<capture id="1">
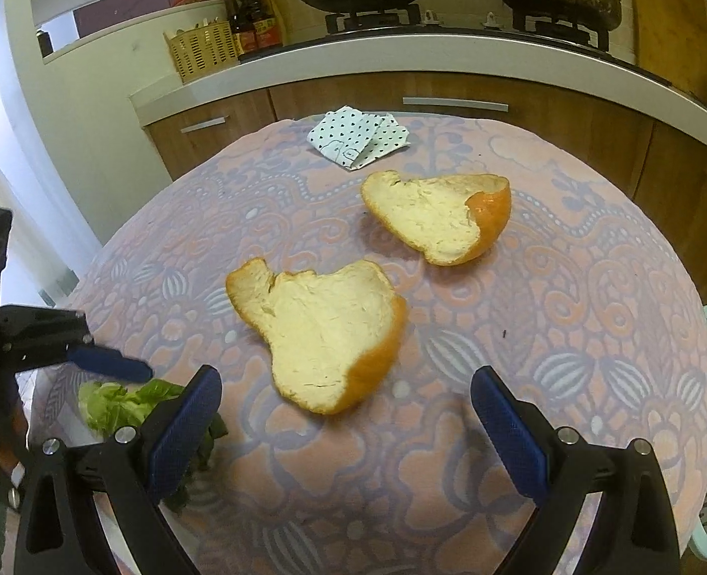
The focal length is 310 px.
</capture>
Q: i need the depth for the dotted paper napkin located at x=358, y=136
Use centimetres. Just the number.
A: 26.3
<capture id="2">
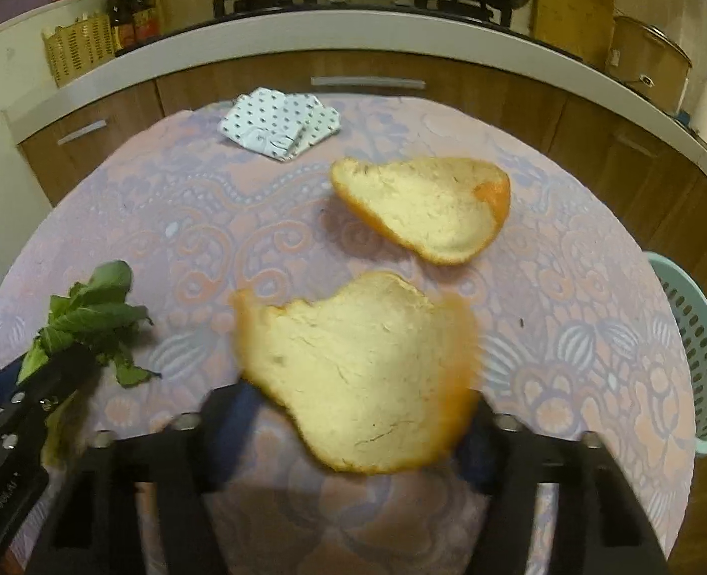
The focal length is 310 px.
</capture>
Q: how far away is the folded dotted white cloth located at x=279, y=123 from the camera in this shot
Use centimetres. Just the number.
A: 21.4
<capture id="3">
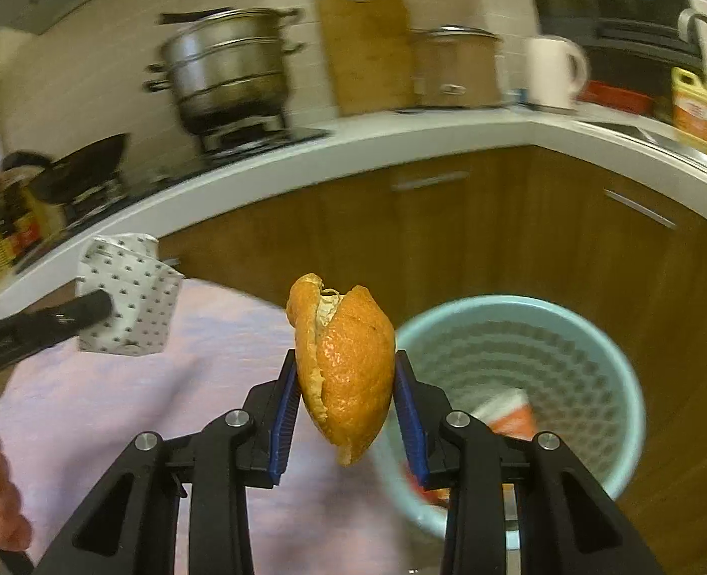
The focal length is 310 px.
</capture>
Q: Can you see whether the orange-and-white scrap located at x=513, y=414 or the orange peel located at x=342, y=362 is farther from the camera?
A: orange-and-white scrap
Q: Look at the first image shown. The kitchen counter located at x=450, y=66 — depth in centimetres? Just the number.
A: 30.0
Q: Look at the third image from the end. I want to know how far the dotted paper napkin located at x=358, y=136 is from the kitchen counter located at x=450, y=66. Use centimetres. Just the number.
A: 18.4
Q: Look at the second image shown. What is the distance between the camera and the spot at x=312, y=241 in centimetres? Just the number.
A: 16.5
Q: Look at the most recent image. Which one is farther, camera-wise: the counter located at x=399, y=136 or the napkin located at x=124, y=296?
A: counter
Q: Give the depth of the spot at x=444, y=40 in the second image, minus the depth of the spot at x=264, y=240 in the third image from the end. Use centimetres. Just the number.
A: 5.2
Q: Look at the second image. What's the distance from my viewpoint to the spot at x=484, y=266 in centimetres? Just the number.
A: 15.9
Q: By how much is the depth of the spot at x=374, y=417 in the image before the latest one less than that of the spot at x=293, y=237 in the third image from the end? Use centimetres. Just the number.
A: 10.6
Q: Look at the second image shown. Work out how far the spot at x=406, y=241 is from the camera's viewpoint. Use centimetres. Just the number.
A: 15.1
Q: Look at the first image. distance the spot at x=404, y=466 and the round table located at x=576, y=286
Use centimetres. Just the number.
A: 13.7
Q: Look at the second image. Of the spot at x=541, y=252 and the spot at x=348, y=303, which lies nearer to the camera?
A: spot at x=348, y=303
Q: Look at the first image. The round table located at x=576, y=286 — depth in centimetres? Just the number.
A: 14.7
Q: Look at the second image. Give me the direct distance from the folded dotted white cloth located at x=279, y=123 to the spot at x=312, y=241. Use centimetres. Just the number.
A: 12.1
